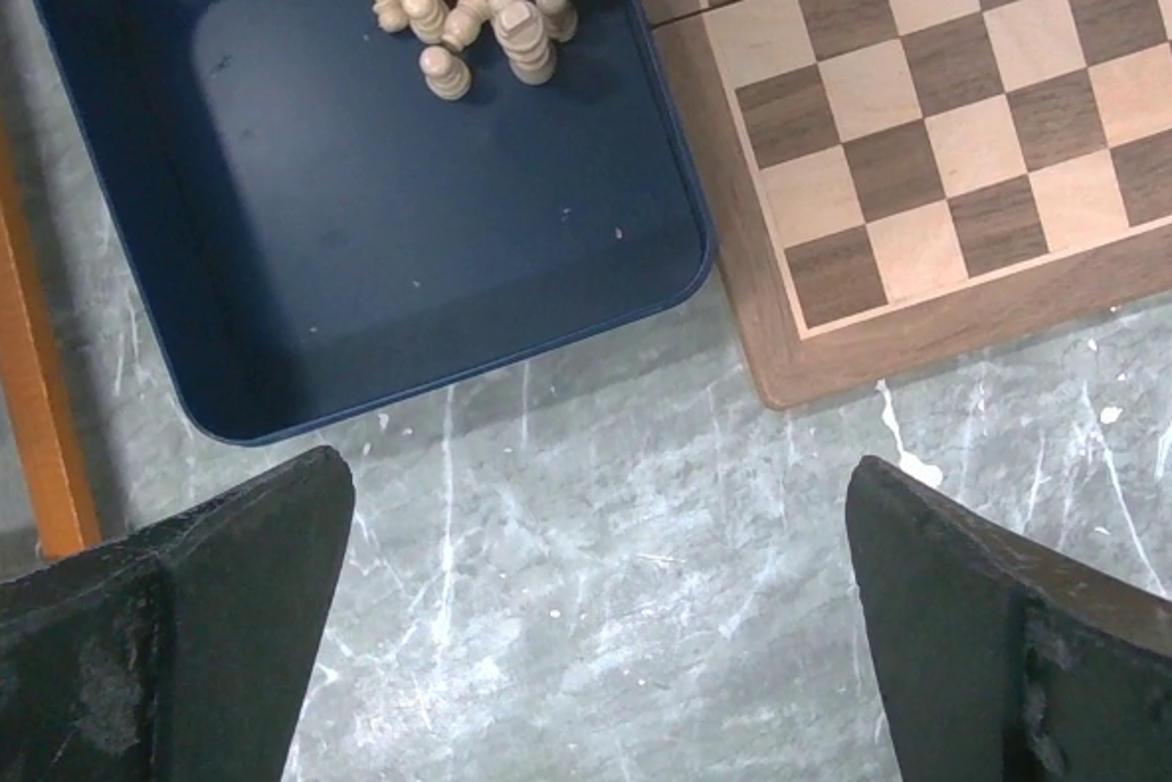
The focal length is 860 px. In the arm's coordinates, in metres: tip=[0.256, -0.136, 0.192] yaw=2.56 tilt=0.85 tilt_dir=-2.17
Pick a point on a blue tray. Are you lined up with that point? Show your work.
Blue tray: at (385, 236)
Going straight down, the gripper lands at: (609, 387)
Error right in the image ~ -0.087 m
Error up in the image ~ 0.058 m
Image right, in the arm's axes = (cos(yaw), sin(yaw)) = (cos(2.56), sin(2.56)) = (-0.836, 0.549)
Image up, in the arm's axes = (-sin(yaw), cos(yaw)) = (-0.549, -0.836)
Move = error right * image right + error up * image up = -0.087 * (-0.836, 0.549) + 0.058 * (-0.549, -0.836) = (0.041, -0.096) m
Goal = tip + move = (0.256, -0.136) + (0.041, -0.096) = (0.297, -0.232) m
Length of the move = sqrt(0.041**2 + (-0.096)**2) = 0.104 m
Lined up (within 0.02 m)? 0.104 >= 0.02, so no
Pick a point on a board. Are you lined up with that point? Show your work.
Board: at (1074, 105)
Going straight down, the gripper lands at: (609, 387)
Error right in the image ~ 0.166 m
Error up in the image ~ 0.104 m
Image right, in the arm's axes = (cos(yaw), sin(yaw)) = (cos(2.56), sin(2.56)) = (-0.836, 0.549)
Image up, in the arm's axes = (-sin(yaw), cos(yaw)) = (-0.549, -0.836)
Move = error right * image right + error up * image up = 0.166 * (-0.836, 0.549) + 0.104 * (-0.549, -0.836) = (-0.196, 0.004) m
Goal = tip + move = (0.256, -0.136) + (-0.196, 0.004) = (0.060, -0.132) m
Length of the move = sqrt((-0.196)**2 + 0.004**2) = 0.196 m
Lined up (within 0.02 m)? 0.196 >= 0.02, so no
